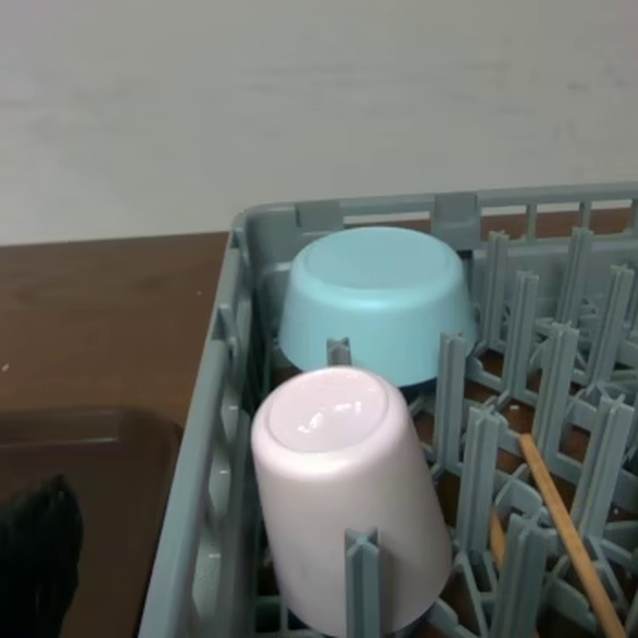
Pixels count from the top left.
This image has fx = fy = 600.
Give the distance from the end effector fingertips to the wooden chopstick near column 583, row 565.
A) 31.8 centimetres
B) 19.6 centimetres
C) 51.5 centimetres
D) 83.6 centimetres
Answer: B
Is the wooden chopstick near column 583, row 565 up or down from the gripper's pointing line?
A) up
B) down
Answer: B
